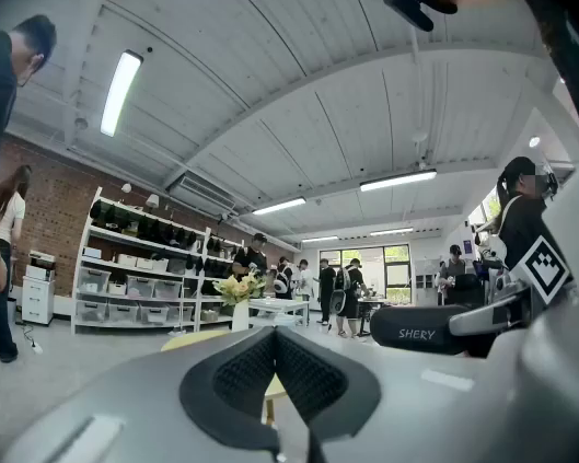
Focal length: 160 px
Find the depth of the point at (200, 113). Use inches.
Approximately 69.3 in

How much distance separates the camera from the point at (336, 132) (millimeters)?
Approximately 2141 mm

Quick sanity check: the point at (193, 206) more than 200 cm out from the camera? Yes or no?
Yes

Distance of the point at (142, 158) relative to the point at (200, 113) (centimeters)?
Approximately 158.8 cm

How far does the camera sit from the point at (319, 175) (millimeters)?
Approximately 3053 mm

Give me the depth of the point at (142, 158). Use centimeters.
Approximately 225.2 cm

